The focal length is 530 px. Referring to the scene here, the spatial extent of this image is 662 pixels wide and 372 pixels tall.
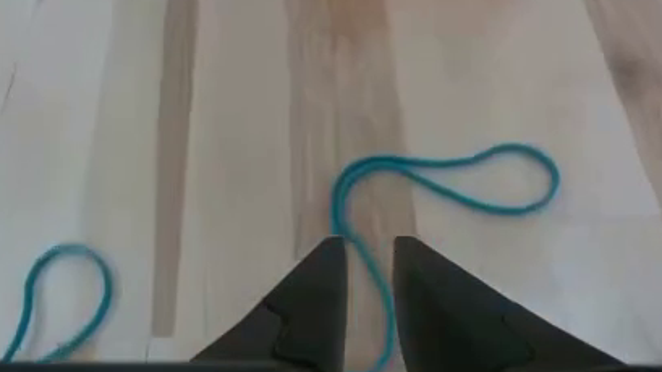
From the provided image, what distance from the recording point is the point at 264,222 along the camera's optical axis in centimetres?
20.2

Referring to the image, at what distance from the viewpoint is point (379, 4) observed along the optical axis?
0.795 ft

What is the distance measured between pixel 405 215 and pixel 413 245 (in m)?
0.097

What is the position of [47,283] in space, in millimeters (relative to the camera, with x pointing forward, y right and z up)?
(199, -108, -37)

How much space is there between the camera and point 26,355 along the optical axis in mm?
189

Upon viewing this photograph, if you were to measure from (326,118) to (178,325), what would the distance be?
99mm

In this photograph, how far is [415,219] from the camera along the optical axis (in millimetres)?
197

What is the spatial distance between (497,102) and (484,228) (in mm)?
55

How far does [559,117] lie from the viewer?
8.25 inches

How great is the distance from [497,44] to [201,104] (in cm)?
13.1

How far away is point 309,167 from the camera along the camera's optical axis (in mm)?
210

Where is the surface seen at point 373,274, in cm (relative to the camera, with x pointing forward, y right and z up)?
(19.0, 1.5, -3.1)

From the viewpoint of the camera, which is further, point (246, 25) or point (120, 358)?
point (246, 25)

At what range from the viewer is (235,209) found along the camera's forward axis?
20.5 centimetres

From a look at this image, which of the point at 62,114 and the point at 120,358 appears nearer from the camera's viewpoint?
the point at 120,358

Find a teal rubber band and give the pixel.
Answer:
(450, 180)

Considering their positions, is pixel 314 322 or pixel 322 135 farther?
pixel 322 135

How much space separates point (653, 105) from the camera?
0.682ft
